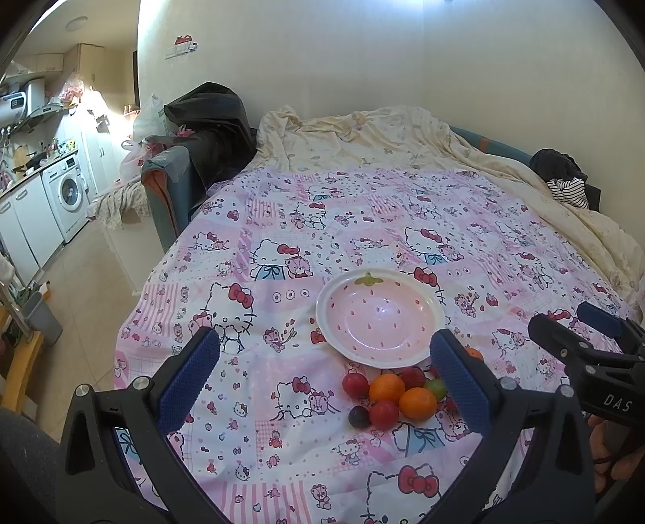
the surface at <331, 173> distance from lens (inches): 36.6
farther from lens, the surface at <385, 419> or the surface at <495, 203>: surface at <495, 203>
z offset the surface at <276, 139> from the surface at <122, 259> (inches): 20.2
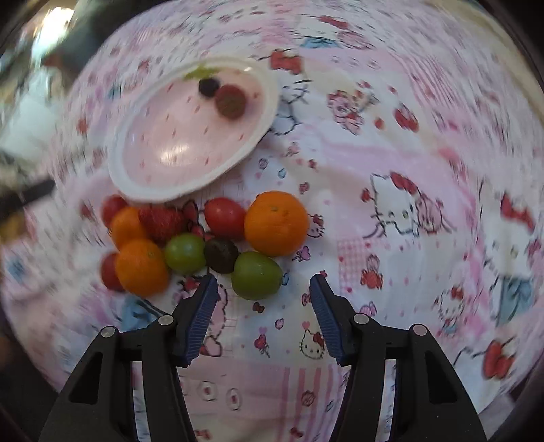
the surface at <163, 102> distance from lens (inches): 8.5
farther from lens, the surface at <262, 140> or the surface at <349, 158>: surface at <262, 140>
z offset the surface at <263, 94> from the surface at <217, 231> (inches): 1.1
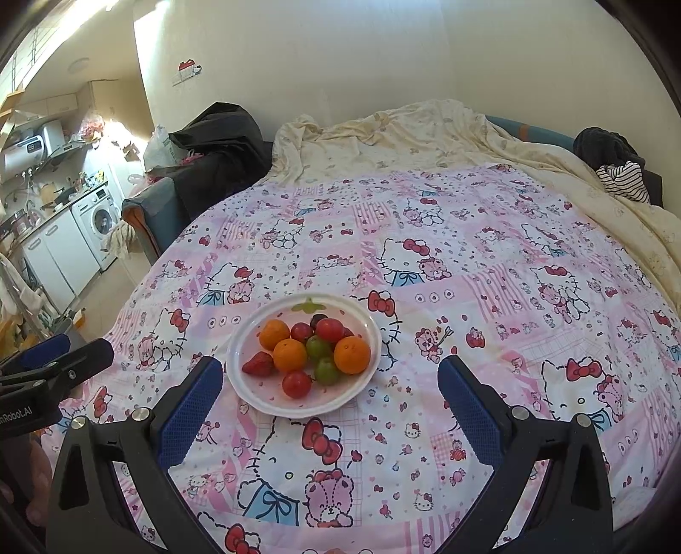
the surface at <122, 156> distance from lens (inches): 82.9
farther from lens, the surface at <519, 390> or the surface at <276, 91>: surface at <276, 91>
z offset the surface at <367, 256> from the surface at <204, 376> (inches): 14.4
